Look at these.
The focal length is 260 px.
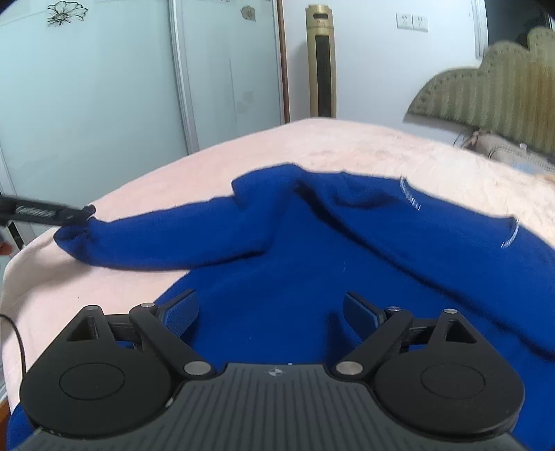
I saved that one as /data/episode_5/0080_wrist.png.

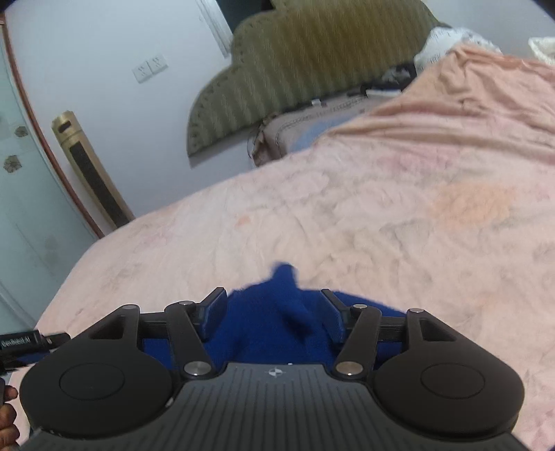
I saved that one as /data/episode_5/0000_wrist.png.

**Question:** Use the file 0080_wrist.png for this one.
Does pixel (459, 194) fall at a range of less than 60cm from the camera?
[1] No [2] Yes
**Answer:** [2] Yes

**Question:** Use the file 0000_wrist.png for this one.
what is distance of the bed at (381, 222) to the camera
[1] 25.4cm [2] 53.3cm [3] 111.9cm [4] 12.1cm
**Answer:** [1] 25.4cm

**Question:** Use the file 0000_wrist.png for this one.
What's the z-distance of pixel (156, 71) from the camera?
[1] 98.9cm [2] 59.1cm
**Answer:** [1] 98.9cm

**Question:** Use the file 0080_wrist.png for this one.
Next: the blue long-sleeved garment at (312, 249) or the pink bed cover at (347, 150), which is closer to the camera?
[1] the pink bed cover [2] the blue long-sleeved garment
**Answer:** [2] the blue long-sleeved garment

